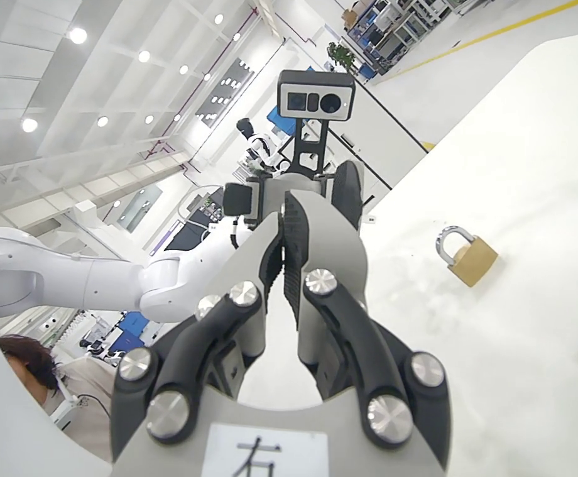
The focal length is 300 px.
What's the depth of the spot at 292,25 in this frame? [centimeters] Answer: 514.3
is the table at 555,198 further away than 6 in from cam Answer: Yes
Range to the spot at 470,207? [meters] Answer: 0.397
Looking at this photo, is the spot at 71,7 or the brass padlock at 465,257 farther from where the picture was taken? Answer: spot at 71,7
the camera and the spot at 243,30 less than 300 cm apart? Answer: No
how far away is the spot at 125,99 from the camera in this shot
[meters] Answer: 4.426
